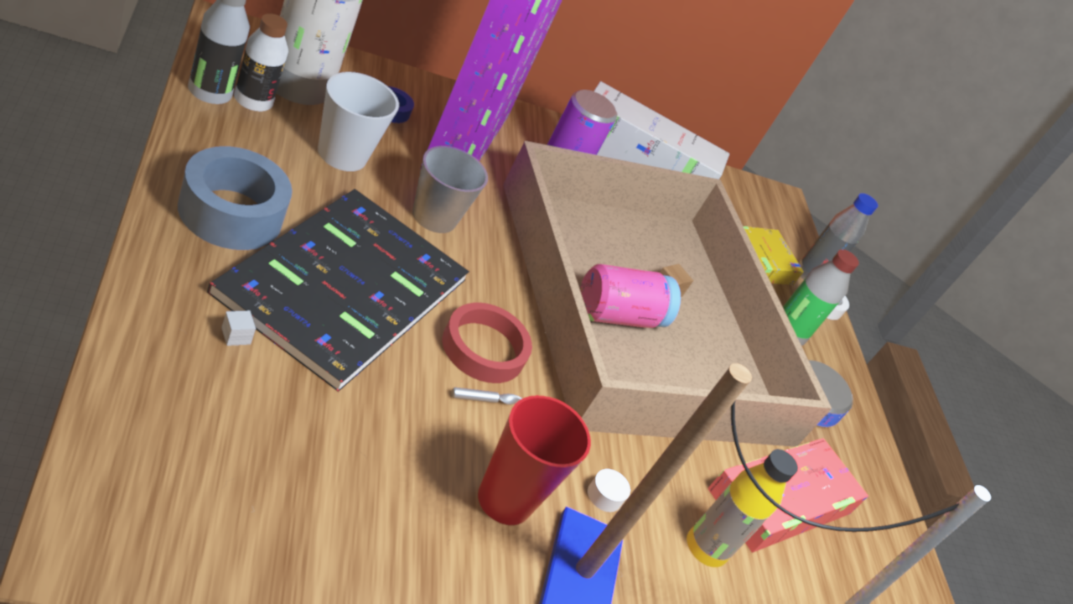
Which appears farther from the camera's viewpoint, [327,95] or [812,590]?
[327,95]

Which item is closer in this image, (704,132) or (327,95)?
(327,95)

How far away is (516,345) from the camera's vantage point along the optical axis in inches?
47.52

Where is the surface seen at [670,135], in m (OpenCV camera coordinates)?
(0.189, -0.236, 1.533)

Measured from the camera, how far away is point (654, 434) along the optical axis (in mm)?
1202

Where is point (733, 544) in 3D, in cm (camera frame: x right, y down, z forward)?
(19.5, 24.0, 107.6)

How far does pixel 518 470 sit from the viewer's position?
3.201 ft

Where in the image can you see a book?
(340,287)

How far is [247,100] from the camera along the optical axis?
1.32 m

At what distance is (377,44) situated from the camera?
174.8 cm

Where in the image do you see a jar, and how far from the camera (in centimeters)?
(629, 296), 126.1 centimeters

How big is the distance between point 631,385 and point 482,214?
34.5cm

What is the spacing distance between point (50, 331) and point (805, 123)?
2400 mm

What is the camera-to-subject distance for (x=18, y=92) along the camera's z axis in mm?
2572

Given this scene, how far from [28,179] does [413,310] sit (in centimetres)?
160.2

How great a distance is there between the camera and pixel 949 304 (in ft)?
11.62

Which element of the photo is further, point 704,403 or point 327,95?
point 327,95

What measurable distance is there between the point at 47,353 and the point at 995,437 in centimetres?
255.0

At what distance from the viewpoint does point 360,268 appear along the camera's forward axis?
1.19 meters
